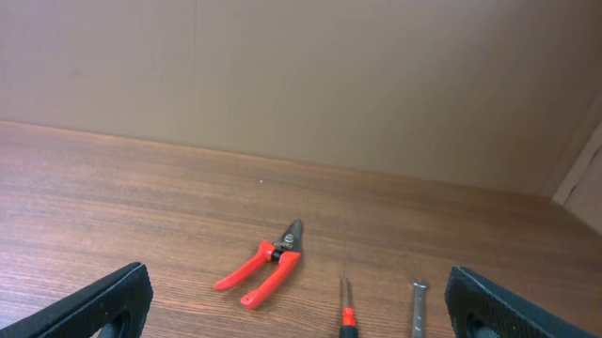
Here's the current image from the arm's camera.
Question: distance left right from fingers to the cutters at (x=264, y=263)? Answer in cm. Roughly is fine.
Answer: 4 centimetres left.

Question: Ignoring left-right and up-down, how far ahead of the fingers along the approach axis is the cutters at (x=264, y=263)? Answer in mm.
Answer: 211 millimetres.

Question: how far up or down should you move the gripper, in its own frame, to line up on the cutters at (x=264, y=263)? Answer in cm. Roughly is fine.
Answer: 18 centimetres down.

